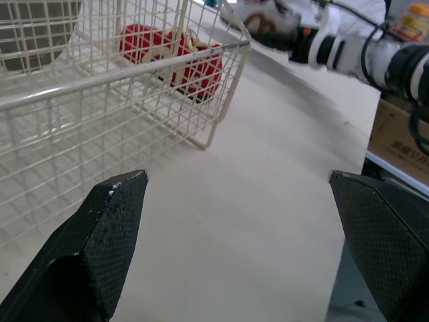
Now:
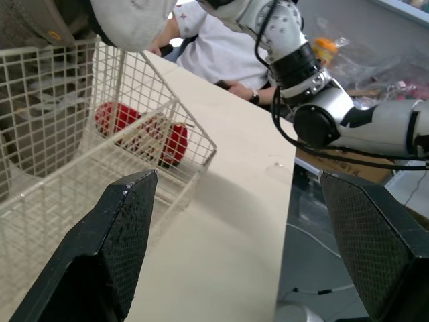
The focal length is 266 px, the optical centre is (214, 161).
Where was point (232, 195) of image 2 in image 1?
[279, 145]
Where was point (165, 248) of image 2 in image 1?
[164, 188]
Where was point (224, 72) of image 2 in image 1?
hidden
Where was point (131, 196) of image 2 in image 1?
on the gripper
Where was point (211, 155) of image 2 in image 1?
[243, 50]
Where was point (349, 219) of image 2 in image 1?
on the gripper
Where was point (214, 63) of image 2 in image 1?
hidden
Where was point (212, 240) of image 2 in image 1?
[238, 191]
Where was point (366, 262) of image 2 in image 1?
on the gripper
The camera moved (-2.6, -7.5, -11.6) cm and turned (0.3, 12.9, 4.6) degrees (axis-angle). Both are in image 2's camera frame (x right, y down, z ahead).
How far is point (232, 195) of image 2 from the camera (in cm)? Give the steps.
Same point in image 1: (279, 145)
Lens distortion: small
Without the rotation = (279, 145) rotated by (-0.3, -12.9, -4.6) degrees = (217, 144)
Disparity in y = 144 - 195 = -51 px
Pixels from centre = 144 - 161 = -17 px
Depth = (focal length * move down - pixels from centre * move ahead) / disparity = (266 * (-7.5) - (-17) * (-11.6)) / (-51) = (-1995 - 197.2) / (-51) = -2192.2 / (-51) = 43.0 cm
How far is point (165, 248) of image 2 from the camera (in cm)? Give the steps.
Same point in image 1: (164, 188)
Lens distortion: small
Without the rotation = (164, 188) rotated by (-0.3, -12.9, -4.6) degrees = (101, 198)
Disparity in x = 101 - 165 = -64 px
Pixels from centre = 101 - 214 = -113 px
Depth = (focal length * move right - pixels from centre * move ahead) / disparity = (266 * (-2.6) - (-113) * (-11.6)) / (-64) = (-691.6 - 1310.8) / (-64) = -2002.4 / (-64) = 31.3 cm
